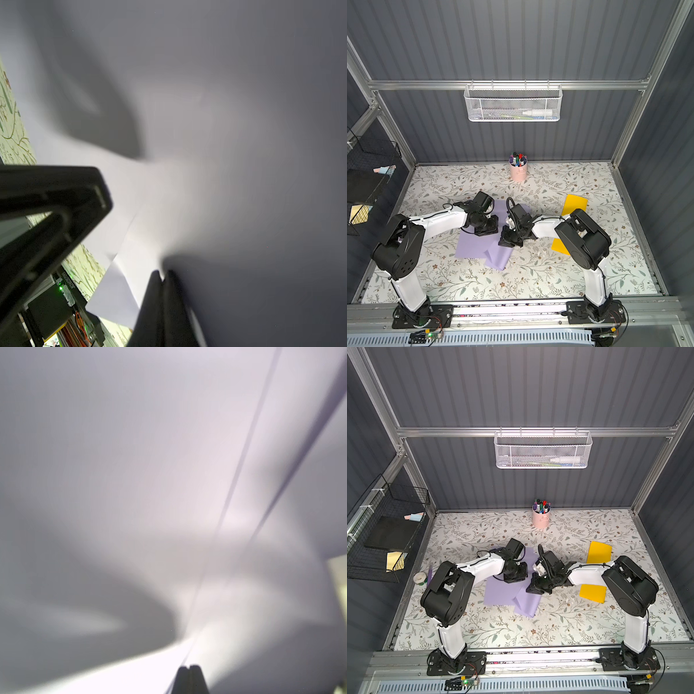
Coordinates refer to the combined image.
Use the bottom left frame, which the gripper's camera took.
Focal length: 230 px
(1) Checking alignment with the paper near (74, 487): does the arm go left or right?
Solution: Left.
